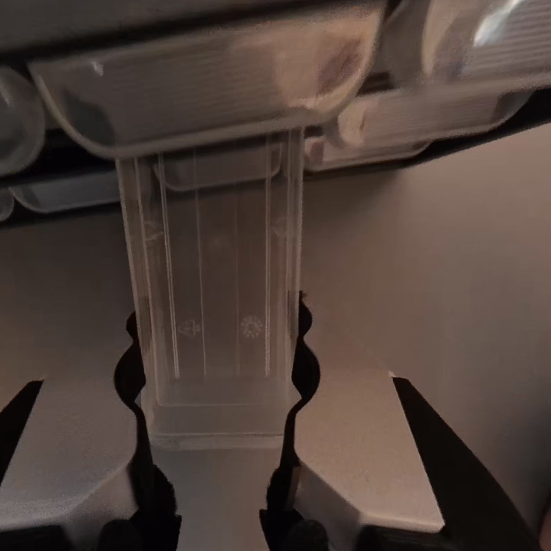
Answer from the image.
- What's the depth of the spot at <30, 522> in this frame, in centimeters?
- About 5.1 centimeters
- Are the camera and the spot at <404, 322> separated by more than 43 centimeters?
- No
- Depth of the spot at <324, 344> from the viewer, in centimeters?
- About 10.5 centimeters
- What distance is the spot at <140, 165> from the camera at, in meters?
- About 0.131 meters
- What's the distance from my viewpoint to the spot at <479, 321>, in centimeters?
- About 24.0 centimeters
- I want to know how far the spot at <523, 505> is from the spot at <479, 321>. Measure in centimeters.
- About 14.2 centimeters
